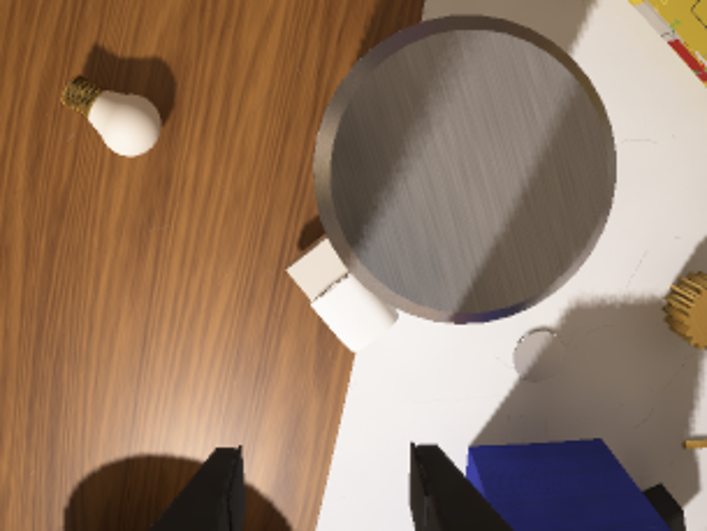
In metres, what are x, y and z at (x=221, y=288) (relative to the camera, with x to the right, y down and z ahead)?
(-0.054, 0.010, 0.269)

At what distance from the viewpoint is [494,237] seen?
152mm

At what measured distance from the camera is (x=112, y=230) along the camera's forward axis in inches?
10.36

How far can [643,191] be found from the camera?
26.1cm

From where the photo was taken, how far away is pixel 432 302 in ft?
0.511

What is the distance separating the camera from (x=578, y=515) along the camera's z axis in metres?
0.227

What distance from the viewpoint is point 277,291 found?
0.882 ft

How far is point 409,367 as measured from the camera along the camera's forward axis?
0.276m

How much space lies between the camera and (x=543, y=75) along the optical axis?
14.4 cm
